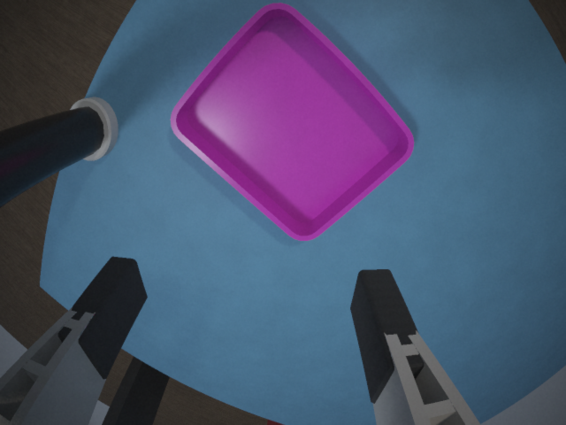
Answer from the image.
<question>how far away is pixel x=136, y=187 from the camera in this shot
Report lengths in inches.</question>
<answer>14.6 in</answer>
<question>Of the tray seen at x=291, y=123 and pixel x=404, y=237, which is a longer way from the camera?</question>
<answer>pixel x=404, y=237</answer>
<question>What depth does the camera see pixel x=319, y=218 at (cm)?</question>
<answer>36.1 cm</answer>
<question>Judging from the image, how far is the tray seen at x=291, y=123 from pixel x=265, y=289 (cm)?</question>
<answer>25.7 cm</answer>
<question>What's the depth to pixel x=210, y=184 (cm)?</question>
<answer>36.4 cm</answer>
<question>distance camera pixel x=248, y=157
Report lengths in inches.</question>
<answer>13.5 in</answer>
